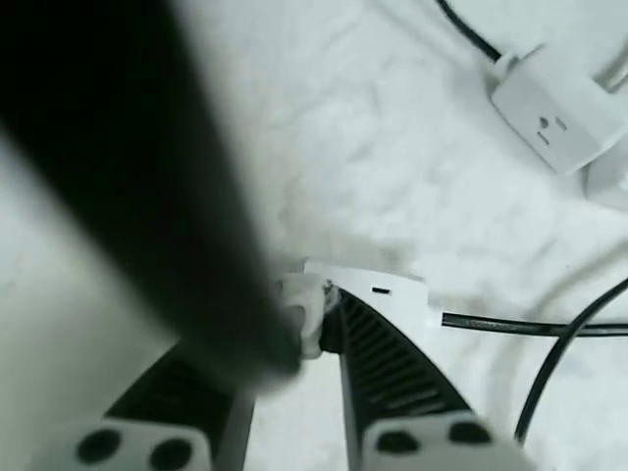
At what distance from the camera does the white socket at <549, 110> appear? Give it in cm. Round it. 19 centimetres
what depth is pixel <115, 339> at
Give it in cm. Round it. 17 centimetres
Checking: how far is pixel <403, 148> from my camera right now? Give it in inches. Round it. 8 inches
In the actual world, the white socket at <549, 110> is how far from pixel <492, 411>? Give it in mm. 125 millimetres
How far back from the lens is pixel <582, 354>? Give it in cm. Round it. 18 centimetres
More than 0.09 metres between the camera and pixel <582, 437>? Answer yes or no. Yes
